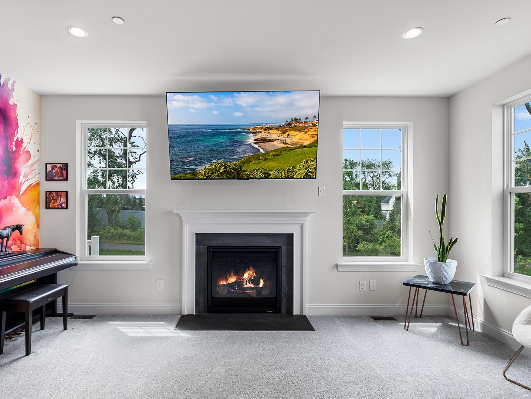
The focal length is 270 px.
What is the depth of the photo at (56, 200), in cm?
345.4
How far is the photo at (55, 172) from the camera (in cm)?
345.9
